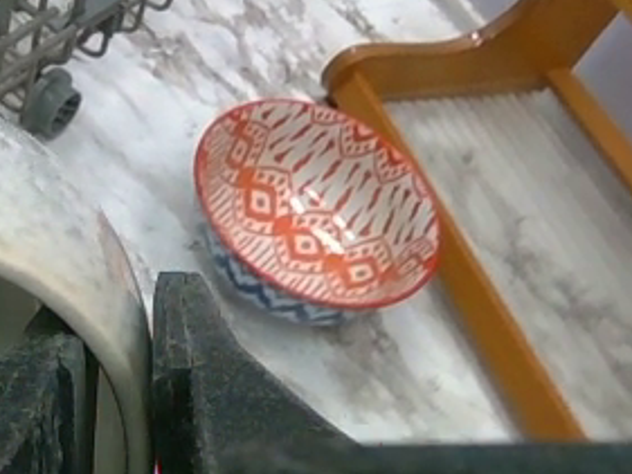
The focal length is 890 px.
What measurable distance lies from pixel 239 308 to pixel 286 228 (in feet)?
0.169

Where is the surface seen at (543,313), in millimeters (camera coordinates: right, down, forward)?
(117, 39, 496)

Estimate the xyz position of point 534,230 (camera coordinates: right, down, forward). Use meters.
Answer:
(0.122, -0.005, 0.534)

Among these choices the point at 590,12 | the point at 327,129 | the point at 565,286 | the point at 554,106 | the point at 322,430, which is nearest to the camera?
the point at 322,430

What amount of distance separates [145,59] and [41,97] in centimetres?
9.9

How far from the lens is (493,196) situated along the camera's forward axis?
53.9 cm

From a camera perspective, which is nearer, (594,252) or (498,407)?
(498,407)

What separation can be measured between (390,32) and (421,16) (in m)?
0.040

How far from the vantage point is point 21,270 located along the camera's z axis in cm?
10.5

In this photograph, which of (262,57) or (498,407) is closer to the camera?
(498,407)

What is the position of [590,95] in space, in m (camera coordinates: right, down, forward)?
(0.175, -0.092, 0.601)

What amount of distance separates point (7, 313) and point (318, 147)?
302 millimetres

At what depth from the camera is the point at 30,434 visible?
0.080 m

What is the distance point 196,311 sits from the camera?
12.0cm

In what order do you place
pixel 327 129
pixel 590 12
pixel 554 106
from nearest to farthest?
pixel 327 129
pixel 590 12
pixel 554 106

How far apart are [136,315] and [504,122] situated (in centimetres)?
49.2

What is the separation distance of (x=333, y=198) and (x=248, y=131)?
0.193 ft

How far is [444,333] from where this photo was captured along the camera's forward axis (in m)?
0.460

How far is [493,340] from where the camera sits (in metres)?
0.443

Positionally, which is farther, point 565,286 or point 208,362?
point 565,286

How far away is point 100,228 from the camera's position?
13.3 centimetres

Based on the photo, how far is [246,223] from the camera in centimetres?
43.4

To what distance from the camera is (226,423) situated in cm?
8.5
